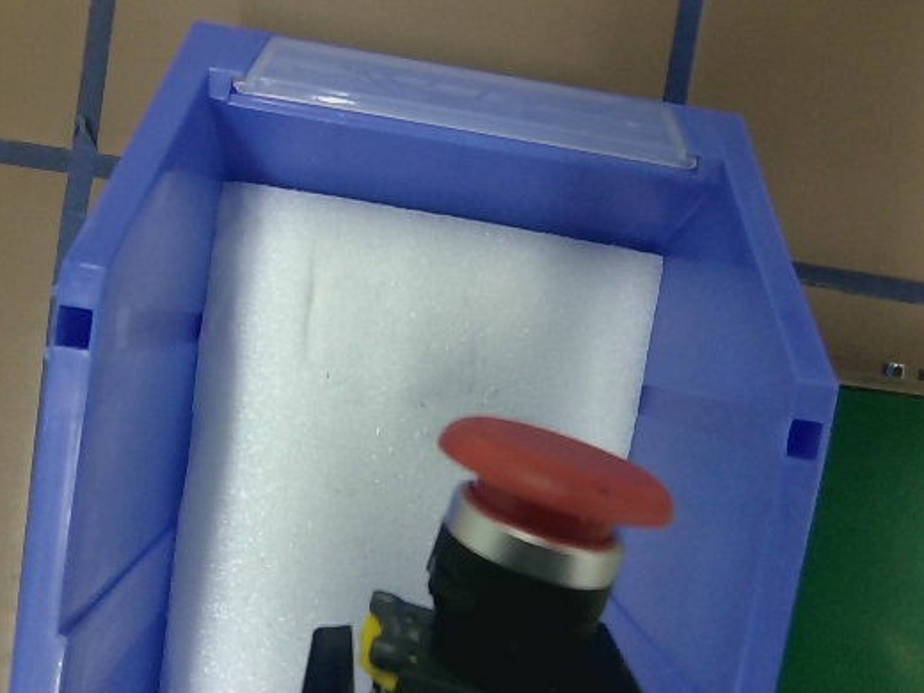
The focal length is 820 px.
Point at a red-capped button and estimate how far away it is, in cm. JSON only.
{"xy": [553, 485], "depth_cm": 14.2}
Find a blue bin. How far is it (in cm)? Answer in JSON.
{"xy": [660, 178], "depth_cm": 28.4}
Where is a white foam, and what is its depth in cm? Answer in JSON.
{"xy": [366, 324], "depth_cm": 31.7}
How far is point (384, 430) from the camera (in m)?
0.320
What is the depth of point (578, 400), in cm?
32.2
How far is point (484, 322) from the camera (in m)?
0.319
